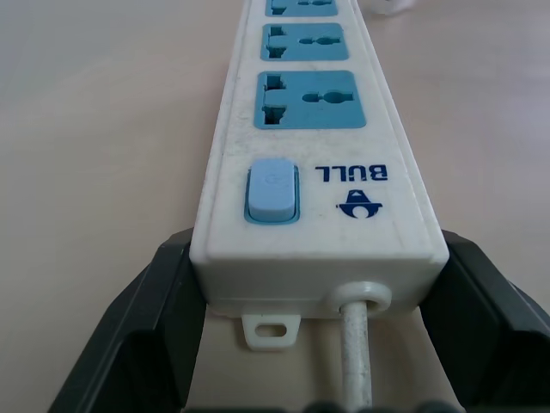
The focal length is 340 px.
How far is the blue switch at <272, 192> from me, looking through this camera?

Approximately 7.7 cm

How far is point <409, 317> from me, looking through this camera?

Approximately 9.5 cm

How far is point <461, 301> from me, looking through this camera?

Approximately 7.0 cm

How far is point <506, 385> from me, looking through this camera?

Approximately 6.4 cm

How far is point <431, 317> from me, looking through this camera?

Approximately 8.1 cm

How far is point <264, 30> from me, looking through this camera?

Approximately 13.5 cm

